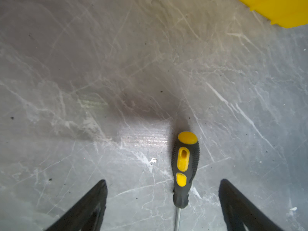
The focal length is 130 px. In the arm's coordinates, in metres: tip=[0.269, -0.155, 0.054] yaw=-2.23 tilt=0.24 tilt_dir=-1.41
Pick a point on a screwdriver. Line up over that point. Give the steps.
Screwdriver: pixel (184, 169)
Spot straight below the gripper: (157, 150)
Error right in the image ≈ 0.023 m
Error up in the image ≈ -0.005 m
Image right, in the arm's axes = (cos(yaw), sin(yaw)) = (cos(-2.23), sin(-2.23)) = (-0.612, -0.790)
Image up, in the arm's axes = (-sin(yaw), cos(yaw)) = (0.790, -0.612)
Move = error right × image right + error up × image up = 0.023 × (-0.612, -0.790) + (-0.005) × (0.790, -0.612) = (-0.018, -0.015) m
Goal = tip + move = (0.269, -0.155) + (-0.018, -0.015) = (0.251, -0.170) m
Distance to move = √((-0.018)² + (-0.015)²) = 0.023 m
Already lined up (within 0.02 m)? 0.023 ≥ 0.02, so no
